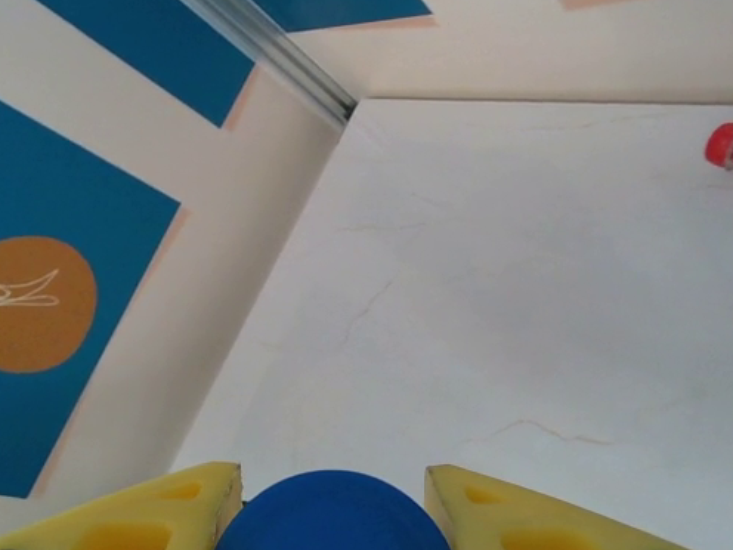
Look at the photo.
depth reading for point (619, 56) (cm): 49
depth reading for point (84, 132) (cm): 63
depth reading for point (132, 142) (cm): 67
depth reading for point (246, 320) (cm): 76
depth reading for point (625, 519) (cm): 40
depth reading for point (302, 324) (cm): 68
point (574, 546) depth (cm): 7
point (246, 320) → point (619, 56) length (cm): 52
